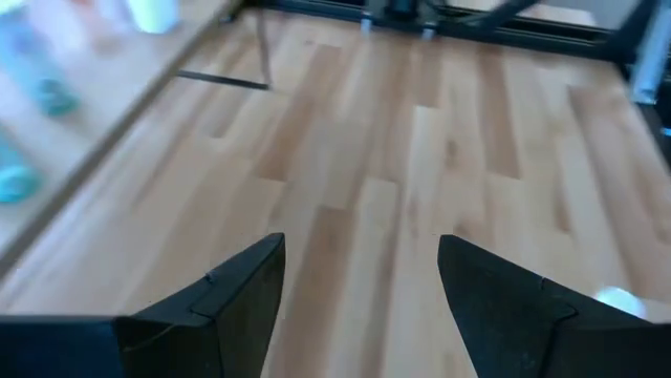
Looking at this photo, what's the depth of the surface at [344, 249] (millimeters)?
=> 330 mm
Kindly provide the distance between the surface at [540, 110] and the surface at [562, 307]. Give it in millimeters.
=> 498 mm
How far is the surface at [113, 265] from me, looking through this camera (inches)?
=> 12.2 in
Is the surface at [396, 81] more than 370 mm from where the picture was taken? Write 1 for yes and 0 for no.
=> 1
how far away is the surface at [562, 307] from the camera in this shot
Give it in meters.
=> 0.062 m
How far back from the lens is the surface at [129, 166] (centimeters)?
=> 38.0 cm
